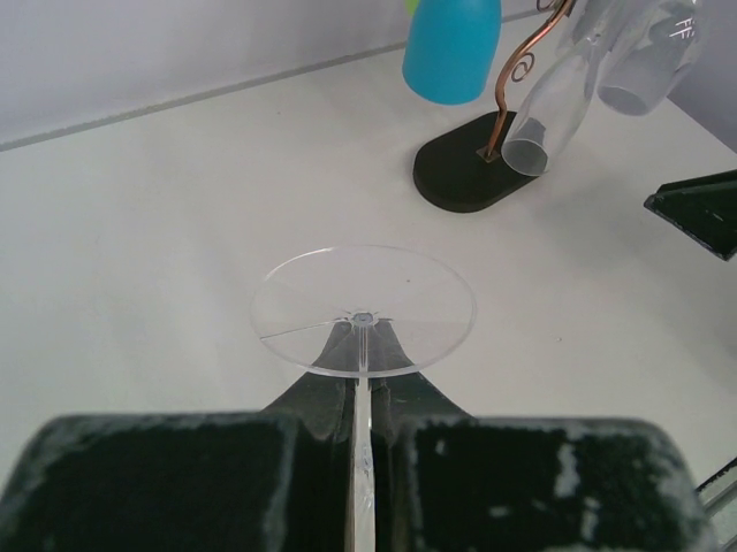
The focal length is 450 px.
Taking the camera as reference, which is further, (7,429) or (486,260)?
(486,260)

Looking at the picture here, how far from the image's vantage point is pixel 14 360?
0.43m

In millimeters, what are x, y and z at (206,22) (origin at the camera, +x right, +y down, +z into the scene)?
(-220, -339, 591)

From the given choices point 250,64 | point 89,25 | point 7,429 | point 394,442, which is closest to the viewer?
point 394,442

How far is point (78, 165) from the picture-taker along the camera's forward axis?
563 mm

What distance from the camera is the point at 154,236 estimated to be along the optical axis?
1.693 ft

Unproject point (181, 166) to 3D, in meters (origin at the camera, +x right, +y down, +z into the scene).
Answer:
(-0.245, -0.143, 0.574)

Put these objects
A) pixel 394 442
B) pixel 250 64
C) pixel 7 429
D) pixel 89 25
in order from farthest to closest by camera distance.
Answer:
pixel 250 64 > pixel 89 25 > pixel 7 429 > pixel 394 442

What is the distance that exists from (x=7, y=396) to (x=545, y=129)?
554mm

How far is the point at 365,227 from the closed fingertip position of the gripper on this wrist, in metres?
0.40

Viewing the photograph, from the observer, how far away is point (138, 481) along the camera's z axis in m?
0.03

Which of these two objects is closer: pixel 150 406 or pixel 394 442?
pixel 394 442

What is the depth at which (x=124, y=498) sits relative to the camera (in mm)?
31

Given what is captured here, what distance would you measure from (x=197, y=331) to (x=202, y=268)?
77 millimetres

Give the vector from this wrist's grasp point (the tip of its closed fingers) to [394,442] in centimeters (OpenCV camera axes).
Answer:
(0.4, -0.2, -10.6)

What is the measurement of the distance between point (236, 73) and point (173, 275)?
1.159ft

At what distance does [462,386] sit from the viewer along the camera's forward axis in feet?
1.48

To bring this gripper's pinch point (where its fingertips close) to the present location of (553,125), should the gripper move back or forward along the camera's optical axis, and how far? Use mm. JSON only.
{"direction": "forward", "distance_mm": 248}

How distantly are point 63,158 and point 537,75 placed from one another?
703 millimetres

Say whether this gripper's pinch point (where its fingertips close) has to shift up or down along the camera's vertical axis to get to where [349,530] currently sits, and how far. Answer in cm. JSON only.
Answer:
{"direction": "down", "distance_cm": 2.5}

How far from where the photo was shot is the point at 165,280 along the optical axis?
1.601 feet

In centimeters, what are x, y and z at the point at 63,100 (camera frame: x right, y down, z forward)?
(-40.4, -23.1, 58.1)

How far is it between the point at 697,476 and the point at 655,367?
0.354 ft

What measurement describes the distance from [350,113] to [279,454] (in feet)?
2.17

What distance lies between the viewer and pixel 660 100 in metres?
0.42

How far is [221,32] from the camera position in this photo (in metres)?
0.61

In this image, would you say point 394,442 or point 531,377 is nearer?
point 394,442
